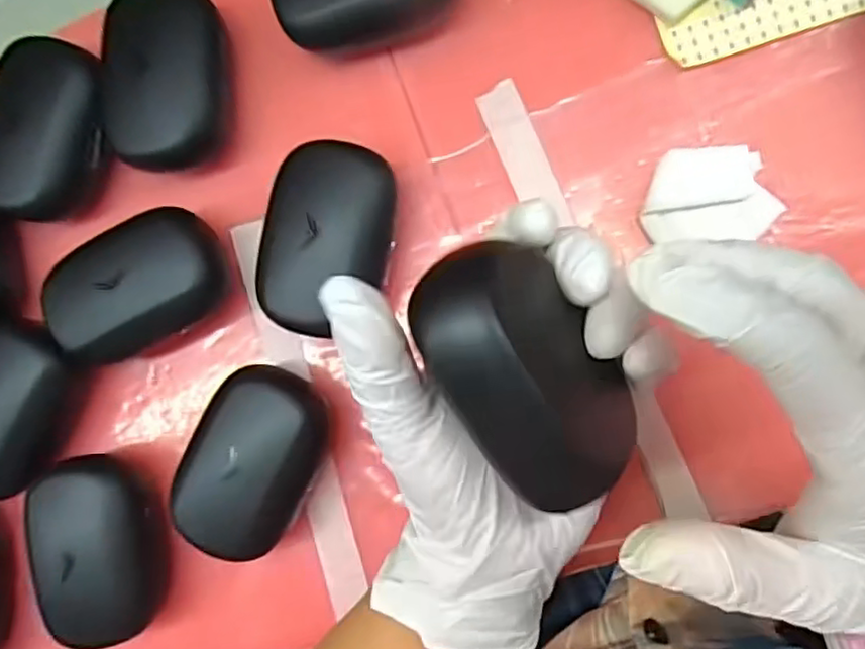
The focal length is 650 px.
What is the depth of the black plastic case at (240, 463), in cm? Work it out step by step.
Opposite edges: (295, 374), (204, 553)
Physical size ≈ 9.2 cm
Size in the image = √((295 - 204)² + (553 - 374)²) = 201 px
Depth = focal length · physical size / size in the image = 650 · 9.2 / 201 = 29.8 cm
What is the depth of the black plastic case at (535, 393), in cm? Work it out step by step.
Opposite edges: (445, 255), (610, 491)
Physical size ≈ 8.6 cm
Size in the image = √((610 - 445)² + (491 - 255)²) = 288 px
Depth = focal length · physical size / size in the image = 650 · 8.6 / 288 = 19.4 cm
